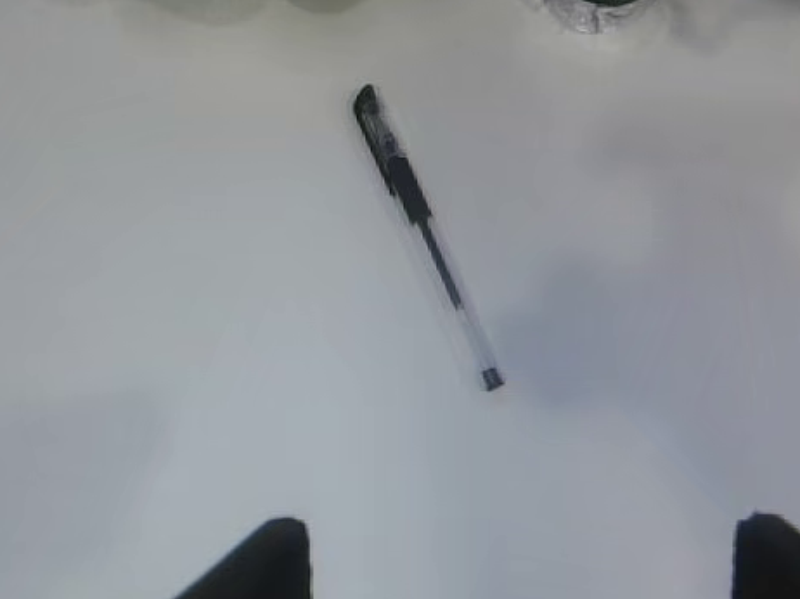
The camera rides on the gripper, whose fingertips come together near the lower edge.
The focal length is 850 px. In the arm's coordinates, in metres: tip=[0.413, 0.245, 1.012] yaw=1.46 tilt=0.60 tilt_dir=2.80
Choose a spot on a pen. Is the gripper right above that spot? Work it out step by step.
Pen: pixel (393, 165)
Spot straight below the gripper: (422, 551)
Offset right in the picture ≈ -0.020 m
Offset up in the picture ≈ 0.169 m
Picture right, in the arm's axes = (cos(yaw), sin(yaw)) = (cos(1.46), sin(1.46)) = (0.111, 0.994)
Picture up, in the arm's axes = (-sin(yaw), cos(yaw)) = (-0.994, 0.111)
Move = offset right × picture right + offset up × picture up = -0.020 × (0.111, 0.994) + 0.169 × (-0.994, 0.111) = (-0.170, -0.001) m
New position = tip + move = (0.413, 0.245) + (-0.170, -0.001) = (0.243, 0.244) m
Distance to move = √((-0.170)² + (-0.001)²) = 0.170 m
Lined up (within 0.02 m)? 0.170 ≥ 0.02, so no
